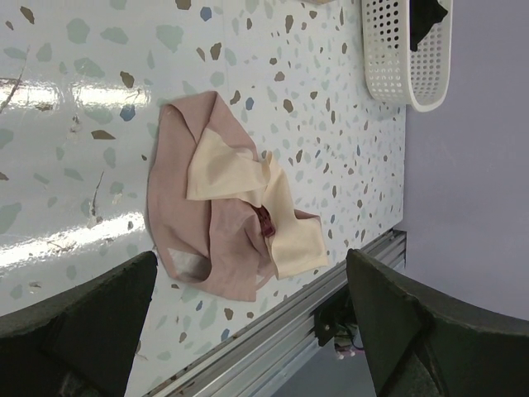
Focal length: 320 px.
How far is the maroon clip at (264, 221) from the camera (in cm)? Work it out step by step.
True size ~ 3.6 cm
Opposite edges: (259, 207), (270, 236)
Apparent size = sqrt((270 - 259)**2 + (236 - 207)**2) = 31 px
Distance from the camera = focal length * true size / apparent size = 320 * 3.6 / 31 = 37.2 cm
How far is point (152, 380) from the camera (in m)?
0.315
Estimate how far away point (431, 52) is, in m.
0.657
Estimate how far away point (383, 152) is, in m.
0.666
